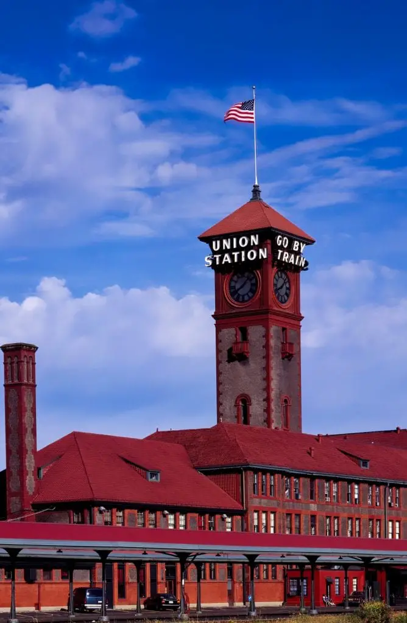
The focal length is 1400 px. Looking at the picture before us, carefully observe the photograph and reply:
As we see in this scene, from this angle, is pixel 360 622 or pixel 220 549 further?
pixel 220 549

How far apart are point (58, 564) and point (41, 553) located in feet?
17.2

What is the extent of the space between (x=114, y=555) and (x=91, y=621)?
7256mm

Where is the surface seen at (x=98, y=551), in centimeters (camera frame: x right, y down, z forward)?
(-551, 1260, 7338)

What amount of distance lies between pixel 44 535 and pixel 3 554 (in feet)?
7.59

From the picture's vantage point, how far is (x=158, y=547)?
7600 centimetres

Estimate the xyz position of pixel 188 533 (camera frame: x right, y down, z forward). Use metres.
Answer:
(-0.84, 12.59, 79.12)

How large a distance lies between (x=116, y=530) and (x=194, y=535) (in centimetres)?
659

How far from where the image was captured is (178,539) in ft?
258

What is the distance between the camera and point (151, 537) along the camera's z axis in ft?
252

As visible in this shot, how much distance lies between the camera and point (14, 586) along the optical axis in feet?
234

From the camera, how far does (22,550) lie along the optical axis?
74.9m

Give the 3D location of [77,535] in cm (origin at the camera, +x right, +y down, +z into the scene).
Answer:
(-650, 1154, 7194)

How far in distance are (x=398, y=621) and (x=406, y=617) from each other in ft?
5.69

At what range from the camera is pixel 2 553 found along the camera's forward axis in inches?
2739

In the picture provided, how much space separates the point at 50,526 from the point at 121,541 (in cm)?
558

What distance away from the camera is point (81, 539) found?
236 ft

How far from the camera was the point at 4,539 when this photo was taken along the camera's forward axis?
6688 cm

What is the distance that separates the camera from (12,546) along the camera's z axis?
220 feet
